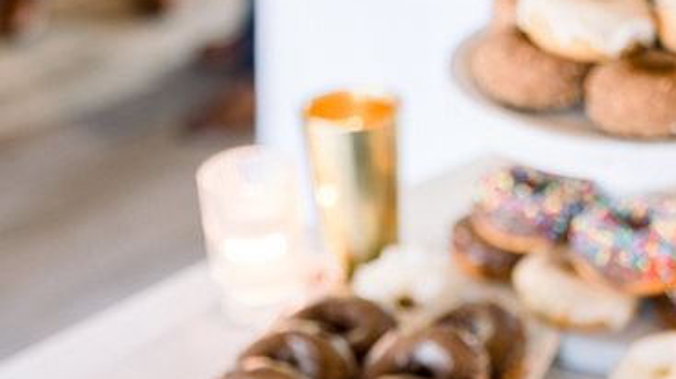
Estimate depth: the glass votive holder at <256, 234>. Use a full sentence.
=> The distance from the camera to the glass votive holder at <256, 234> is 1.38 m.
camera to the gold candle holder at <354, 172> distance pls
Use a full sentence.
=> The range from the camera to the gold candle holder at <354, 172> is 1.37 m.
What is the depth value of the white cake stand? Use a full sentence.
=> From where the picture was taken, the white cake stand is about 1.19 m away.
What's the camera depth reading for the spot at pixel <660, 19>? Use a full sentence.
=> In this image, the depth of the spot at pixel <660, 19> is roughly 1.22 m.
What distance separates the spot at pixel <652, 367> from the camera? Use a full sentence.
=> The z-distance from the camera to the spot at pixel <652, 367> is 1.23 m.
